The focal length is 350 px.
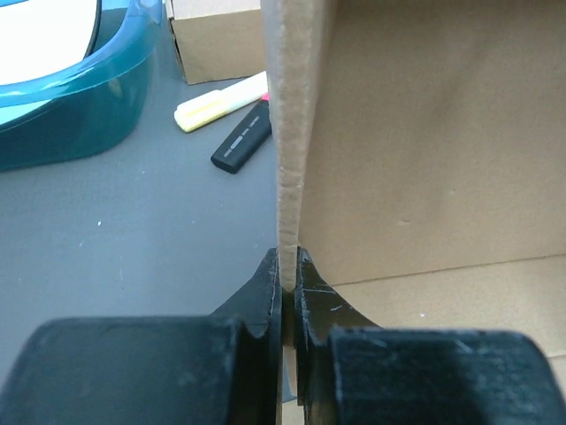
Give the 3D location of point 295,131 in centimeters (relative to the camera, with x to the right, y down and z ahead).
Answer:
(0.2, -1.5, 6.5)

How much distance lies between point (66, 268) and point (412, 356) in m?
0.249

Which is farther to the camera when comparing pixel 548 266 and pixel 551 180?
pixel 548 266

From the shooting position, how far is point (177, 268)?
22.4 centimetres

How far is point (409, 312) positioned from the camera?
0.201 metres

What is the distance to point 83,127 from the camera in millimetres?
256

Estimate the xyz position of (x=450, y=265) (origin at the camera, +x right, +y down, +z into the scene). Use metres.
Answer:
(0.097, 0.031, 0.204)

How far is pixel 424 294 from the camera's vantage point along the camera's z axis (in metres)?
0.204

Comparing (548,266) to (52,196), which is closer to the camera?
(548,266)

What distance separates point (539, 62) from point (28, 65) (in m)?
0.346

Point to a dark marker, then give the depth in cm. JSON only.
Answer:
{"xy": [241, 145], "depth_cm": 27.0}

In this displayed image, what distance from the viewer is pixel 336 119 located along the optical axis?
0.451 ft

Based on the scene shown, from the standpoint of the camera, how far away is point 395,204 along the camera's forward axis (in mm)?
167

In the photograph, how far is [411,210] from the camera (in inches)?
6.72

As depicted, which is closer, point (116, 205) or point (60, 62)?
point (116, 205)

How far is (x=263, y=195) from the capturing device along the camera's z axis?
0.845 feet

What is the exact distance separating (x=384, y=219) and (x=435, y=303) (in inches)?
2.74

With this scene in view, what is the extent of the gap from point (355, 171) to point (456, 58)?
0.057 m
